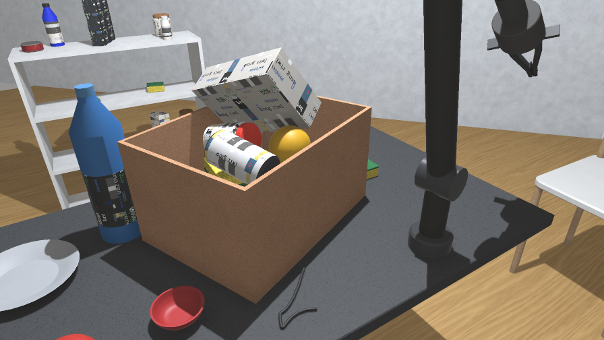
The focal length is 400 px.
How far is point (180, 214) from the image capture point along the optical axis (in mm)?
688

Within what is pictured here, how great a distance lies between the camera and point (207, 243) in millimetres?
677

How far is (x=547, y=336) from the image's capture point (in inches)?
57.16

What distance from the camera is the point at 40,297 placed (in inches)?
25.94

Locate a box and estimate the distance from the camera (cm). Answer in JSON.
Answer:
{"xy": [259, 92], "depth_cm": 73.2}

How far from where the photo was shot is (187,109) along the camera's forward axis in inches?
92.56

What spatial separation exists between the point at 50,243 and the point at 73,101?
1.521 metres

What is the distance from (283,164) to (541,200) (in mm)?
2094

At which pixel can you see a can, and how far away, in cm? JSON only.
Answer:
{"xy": [238, 156], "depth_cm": 66.1}

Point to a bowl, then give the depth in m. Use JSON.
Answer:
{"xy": [177, 307], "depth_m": 0.657}

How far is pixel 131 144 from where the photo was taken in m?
0.700

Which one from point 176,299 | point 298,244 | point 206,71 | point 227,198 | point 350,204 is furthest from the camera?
point 350,204

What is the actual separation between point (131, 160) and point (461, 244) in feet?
2.099

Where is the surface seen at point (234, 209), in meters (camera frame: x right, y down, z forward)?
(-0.100, 0.058, 0.593)

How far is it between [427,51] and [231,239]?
0.400m

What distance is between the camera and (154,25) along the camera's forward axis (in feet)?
6.753

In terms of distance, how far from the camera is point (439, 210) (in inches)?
28.44

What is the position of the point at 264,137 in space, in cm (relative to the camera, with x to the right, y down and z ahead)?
(-9.8, -8.5, 105.3)

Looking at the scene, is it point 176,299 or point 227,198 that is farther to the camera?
point 176,299

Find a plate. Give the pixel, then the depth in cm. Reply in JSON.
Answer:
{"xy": [34, 270], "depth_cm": 73.8}
